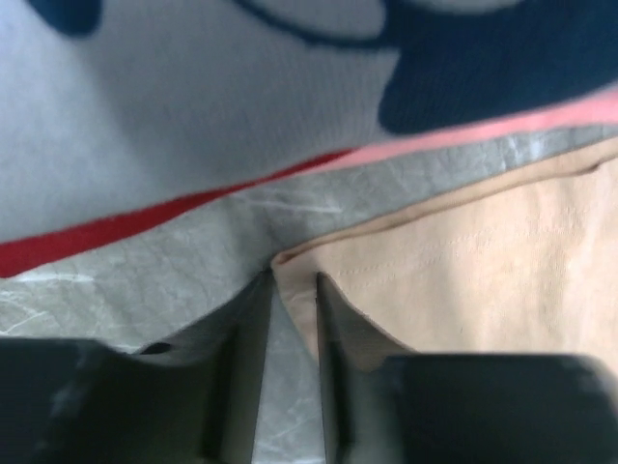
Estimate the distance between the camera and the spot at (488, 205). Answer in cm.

15.4 cm

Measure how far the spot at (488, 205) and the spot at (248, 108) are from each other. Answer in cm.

14.2 cm

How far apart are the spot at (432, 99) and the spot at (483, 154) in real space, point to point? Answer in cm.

12.6 cm

